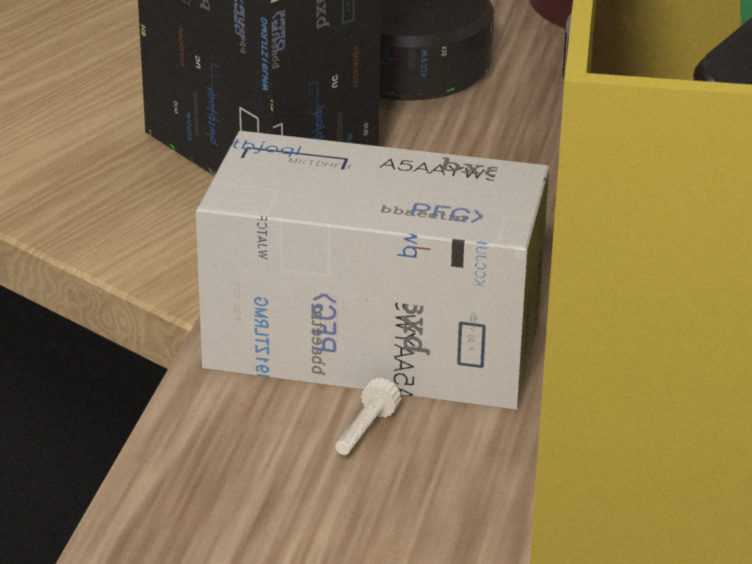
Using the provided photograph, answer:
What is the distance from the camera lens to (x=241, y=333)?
2.593 ft

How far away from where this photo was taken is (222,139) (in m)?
0.91

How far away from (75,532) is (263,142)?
180 millimetres

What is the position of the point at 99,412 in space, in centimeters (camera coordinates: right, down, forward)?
(-21.0, 9.9, 154.3)

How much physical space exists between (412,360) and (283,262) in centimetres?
6.3

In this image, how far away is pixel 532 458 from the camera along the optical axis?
0.76 m

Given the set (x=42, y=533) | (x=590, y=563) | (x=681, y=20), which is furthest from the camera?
(x=42, y=533)

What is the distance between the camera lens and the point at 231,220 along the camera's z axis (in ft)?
2.50

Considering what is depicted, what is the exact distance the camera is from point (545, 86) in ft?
3.31

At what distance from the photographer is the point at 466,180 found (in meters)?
0.78

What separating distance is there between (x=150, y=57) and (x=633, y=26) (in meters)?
0.22

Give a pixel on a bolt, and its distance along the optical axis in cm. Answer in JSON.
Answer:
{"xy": [375, 405], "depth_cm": 77.0}

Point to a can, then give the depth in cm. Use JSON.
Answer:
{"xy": [433, 47], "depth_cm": 97.6}

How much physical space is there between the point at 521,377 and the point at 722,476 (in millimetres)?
190

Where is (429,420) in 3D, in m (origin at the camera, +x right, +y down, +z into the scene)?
(0.021, 0.053, 0.778)

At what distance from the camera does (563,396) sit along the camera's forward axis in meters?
0.60

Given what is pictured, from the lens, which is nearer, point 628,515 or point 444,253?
point 628,515

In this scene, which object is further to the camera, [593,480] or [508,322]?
[508,322]

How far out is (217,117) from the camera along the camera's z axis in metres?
0.91
